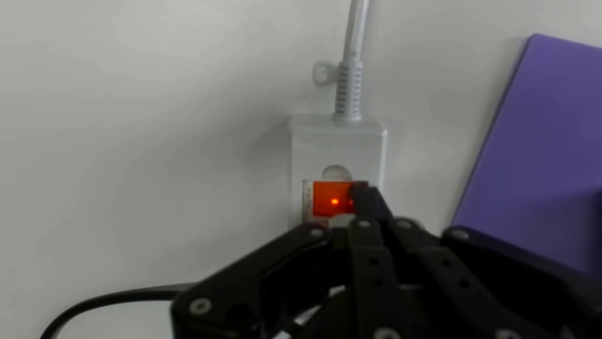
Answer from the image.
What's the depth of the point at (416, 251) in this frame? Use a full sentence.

The range from the camera to the point at (416, 251) is 10 cm.

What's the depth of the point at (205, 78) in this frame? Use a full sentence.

The range from the camera to the point at (205, 78) is 20 cm.

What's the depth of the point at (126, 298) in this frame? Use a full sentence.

The range from the camera to the point at (126, 298) is 25 cm.

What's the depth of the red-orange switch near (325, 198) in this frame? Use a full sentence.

The range from the camera to the red-orange switch near (325, 198) is 18 cm.

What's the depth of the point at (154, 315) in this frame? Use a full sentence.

The range from the camera to the point at (154, 315) is 25 cm.

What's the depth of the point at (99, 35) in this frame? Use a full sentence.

The range from the camera to the point at (99, 35) is 19 cm.

